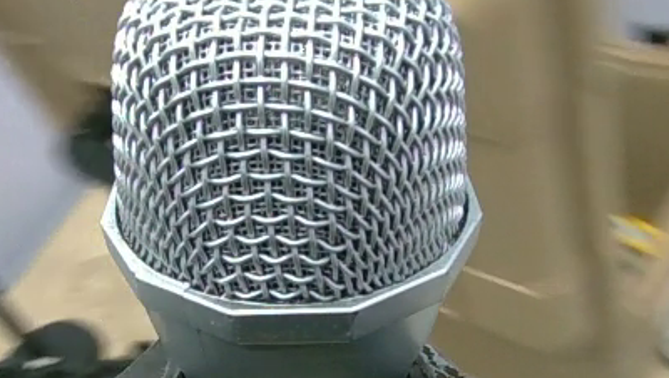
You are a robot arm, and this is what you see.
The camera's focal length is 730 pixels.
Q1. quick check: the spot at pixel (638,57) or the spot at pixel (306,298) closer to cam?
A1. the spot at pixel (306,298)

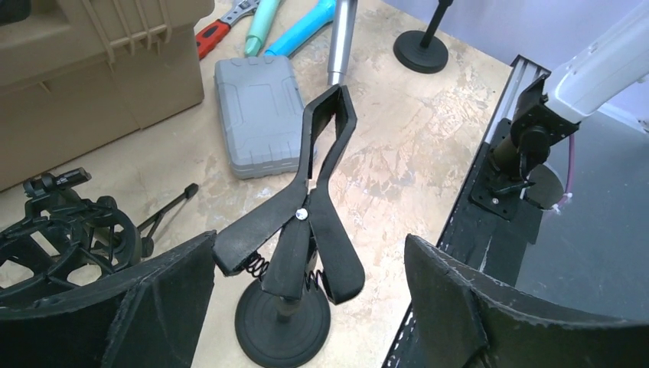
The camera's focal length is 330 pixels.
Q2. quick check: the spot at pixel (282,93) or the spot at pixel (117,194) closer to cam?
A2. the spot at pixel (117,194)

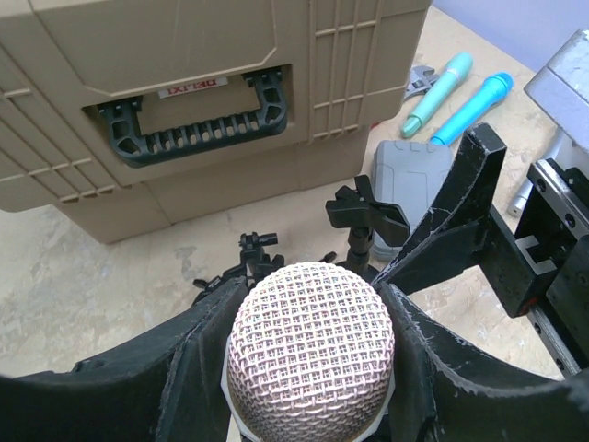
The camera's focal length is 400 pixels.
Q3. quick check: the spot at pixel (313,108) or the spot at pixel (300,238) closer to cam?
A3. the spot at pixel (313,108)

